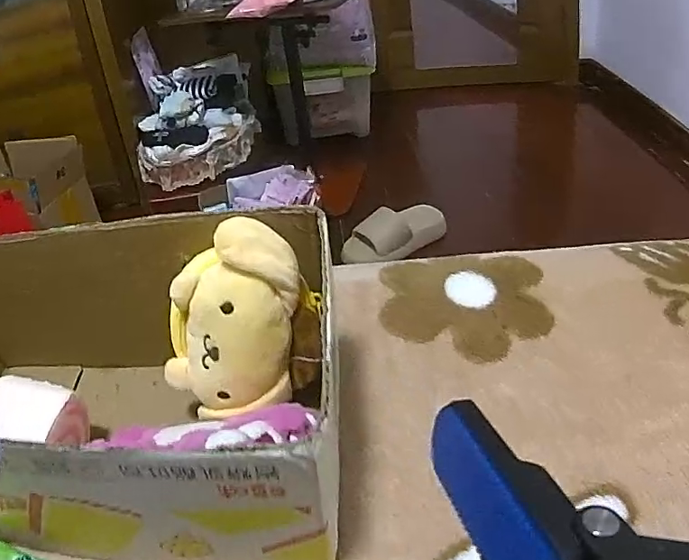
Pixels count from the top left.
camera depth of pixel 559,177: 143.2 centimetres.
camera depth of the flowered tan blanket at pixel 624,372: 30.8 centimetres.
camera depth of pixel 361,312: 37.3 centimetres.
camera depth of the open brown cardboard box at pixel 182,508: 19.4 centimetres.
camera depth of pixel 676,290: 35.7 centimetres.
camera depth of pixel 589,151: 154.6 centimetres.
